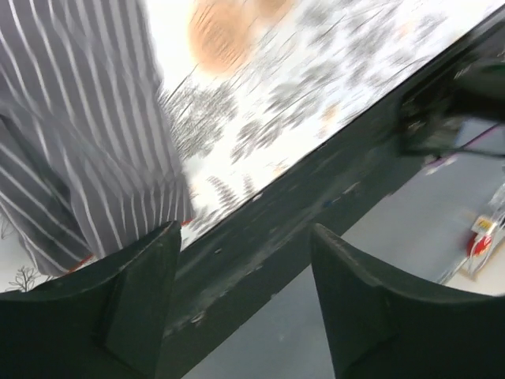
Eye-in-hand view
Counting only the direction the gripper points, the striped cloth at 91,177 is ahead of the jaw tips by 0.015 m.
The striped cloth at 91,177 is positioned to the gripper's left.
